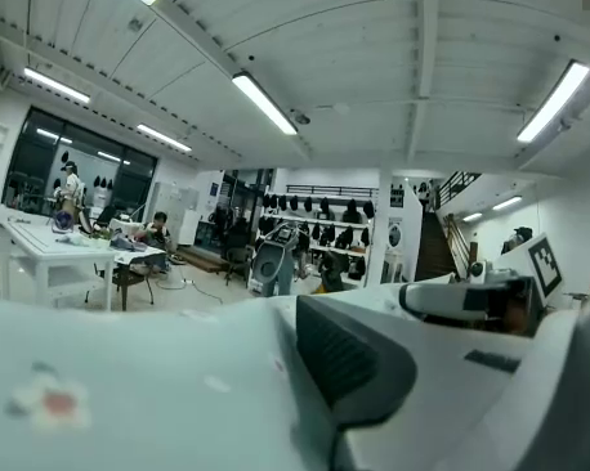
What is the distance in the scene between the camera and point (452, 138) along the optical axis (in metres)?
2.30

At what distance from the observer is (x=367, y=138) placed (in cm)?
289.5

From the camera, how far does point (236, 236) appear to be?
417.9cm

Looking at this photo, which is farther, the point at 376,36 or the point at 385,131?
the point at 385,131

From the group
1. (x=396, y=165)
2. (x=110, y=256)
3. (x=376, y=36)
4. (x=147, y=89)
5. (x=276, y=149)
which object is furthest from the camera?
(x=276, y=149)

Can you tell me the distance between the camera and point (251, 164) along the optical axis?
4575mm

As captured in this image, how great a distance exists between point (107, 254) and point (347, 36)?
2569 mm

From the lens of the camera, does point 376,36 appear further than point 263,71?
No

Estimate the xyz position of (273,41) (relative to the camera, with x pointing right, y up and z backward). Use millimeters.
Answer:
(-173, 1845, -1299)

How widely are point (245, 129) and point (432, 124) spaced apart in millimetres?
3087

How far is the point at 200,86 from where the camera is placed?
6.606 feet

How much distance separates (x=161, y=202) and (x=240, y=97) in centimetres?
349.8

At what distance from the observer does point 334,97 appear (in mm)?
2043

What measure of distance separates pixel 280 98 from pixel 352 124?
115.7 cm

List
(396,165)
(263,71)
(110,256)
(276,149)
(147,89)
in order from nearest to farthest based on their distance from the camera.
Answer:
(110,256), (263,71), (147,89), (396,165), (276,149)

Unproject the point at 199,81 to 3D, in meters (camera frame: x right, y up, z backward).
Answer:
(-1.277, 2.036, -1.907)

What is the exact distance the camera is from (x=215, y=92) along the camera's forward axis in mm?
2129

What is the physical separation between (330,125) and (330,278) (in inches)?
100.55

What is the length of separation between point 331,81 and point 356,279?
8.895ft

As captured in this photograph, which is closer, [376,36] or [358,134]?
[376,36]

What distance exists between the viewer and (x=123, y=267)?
1.44 meters

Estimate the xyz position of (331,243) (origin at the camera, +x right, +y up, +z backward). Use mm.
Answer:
(588, -140, -3115)

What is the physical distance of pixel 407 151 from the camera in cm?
284.0
